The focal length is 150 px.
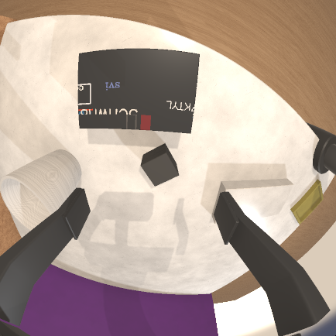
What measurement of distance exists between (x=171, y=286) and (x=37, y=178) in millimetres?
553

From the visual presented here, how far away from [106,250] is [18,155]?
0.28m

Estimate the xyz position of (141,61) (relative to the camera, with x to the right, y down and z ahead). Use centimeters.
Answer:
(-2.1, -8.9, 10.5)

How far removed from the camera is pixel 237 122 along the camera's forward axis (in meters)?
0.18

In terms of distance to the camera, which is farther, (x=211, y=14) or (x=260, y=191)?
(x=211, y=14)

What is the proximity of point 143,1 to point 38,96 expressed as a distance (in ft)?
3.07

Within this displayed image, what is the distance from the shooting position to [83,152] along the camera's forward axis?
190mm

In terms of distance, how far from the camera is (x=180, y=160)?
0.20 meters

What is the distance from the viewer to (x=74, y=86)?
0.15 m

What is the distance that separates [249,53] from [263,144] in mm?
903

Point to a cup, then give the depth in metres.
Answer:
(45, 183), 0.118 metres

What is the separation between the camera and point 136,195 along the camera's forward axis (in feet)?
0.75

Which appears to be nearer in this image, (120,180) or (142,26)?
(142,26)

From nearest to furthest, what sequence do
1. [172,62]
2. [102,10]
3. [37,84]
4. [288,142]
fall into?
[172,62] < [37,84] < [288,142] < [102,10]

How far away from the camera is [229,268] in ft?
1.29

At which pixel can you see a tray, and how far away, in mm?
(309, 204), 280 mm

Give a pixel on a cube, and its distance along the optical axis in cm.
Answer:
(159, 165), 16.9 cm

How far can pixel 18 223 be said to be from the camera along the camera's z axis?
0.27m

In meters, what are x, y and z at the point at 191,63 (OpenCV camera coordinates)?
(0.021, -0.088, 0.108)

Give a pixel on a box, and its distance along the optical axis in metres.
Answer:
(137, 89), 0.117 metres

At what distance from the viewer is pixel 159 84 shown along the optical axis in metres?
0.12
